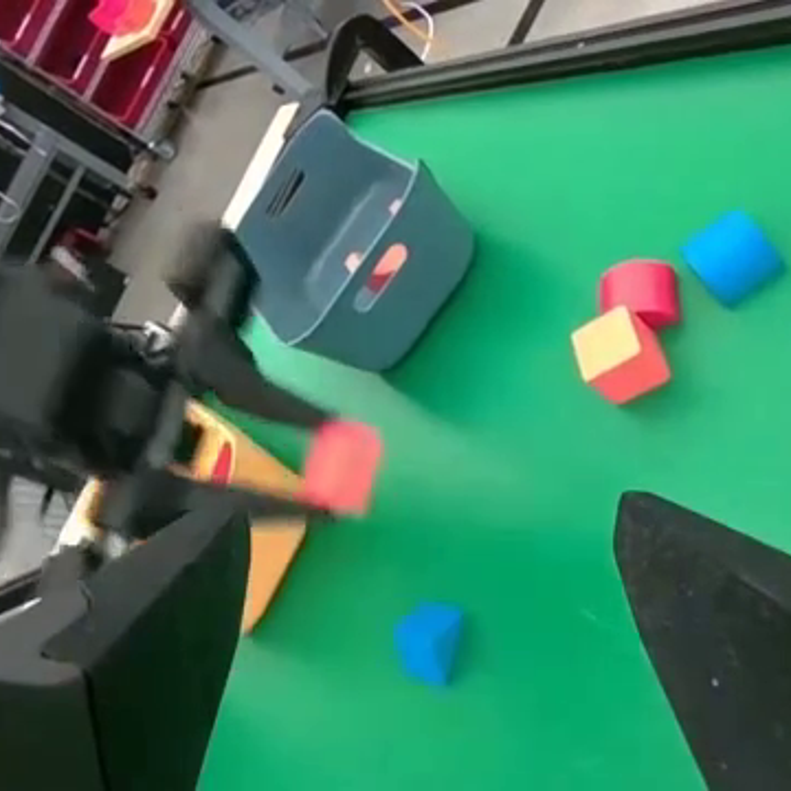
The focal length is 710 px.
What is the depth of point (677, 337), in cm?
33.6
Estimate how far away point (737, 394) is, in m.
0.303
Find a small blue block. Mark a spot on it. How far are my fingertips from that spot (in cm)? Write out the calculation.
Where the fingertips would meet: at (429, 517), depth ≈ 10.9 cm
Small blue block: at (732, 255), depth ≈ 31.0 cm
Forward = object depth − fingertip depth = 31.0 − 10.9 = 20.1 cm
Right of the fingertips ≈ 15.3 cm
Down from the fingertips ≈ -8.0 cm
Distance = √(forward² + right² + down²) = √(20.1² + 15.3² + (-8.0)²) = 26.5 cm
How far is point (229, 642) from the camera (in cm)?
9.4
